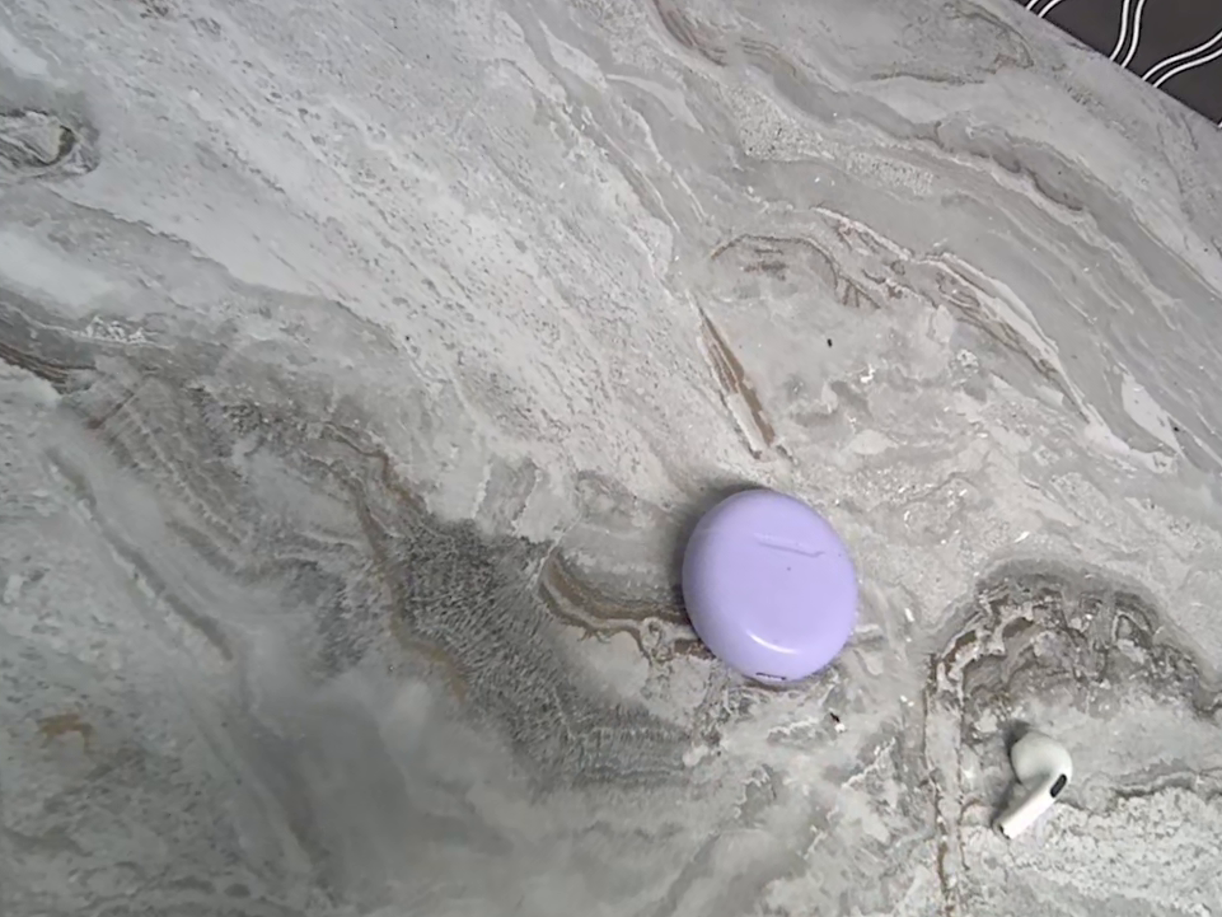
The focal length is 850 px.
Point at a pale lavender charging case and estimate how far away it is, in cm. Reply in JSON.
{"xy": [771, 584], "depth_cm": 22.4}
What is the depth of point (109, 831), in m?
0.17
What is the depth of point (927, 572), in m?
0.27
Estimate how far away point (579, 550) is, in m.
0.23
